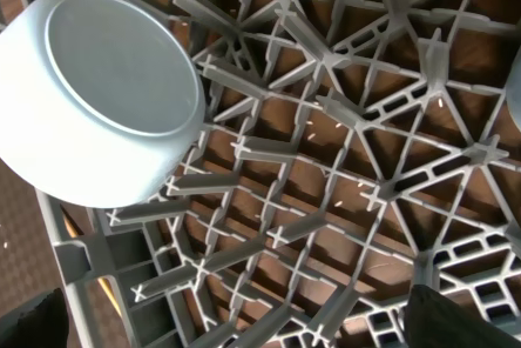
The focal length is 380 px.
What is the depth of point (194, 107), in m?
0.204
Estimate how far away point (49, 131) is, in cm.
15.9
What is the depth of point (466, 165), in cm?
22.7
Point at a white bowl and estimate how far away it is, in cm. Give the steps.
Position in the image: (87, 94)
Edges: (4, 32), (174, 166)
Apparent size = sqrt((174 - 4)**2 + (166 - 32)**2) = 216 px
True size ~ 9.5 cm
Depth = focal length * true size / apparent size = 380 * 9.5 / 216 = 16.7 cm
